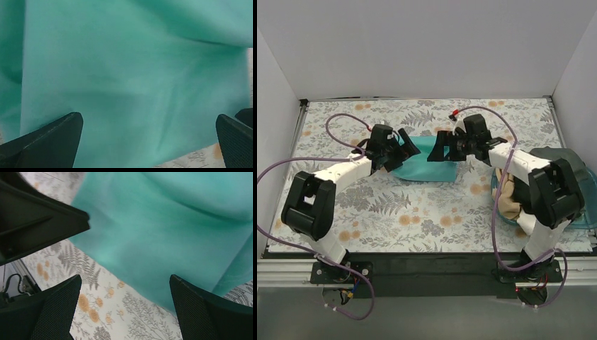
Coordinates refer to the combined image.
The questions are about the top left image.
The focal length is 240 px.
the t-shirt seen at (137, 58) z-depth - 191 mm
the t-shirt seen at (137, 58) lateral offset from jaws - 9 mm left
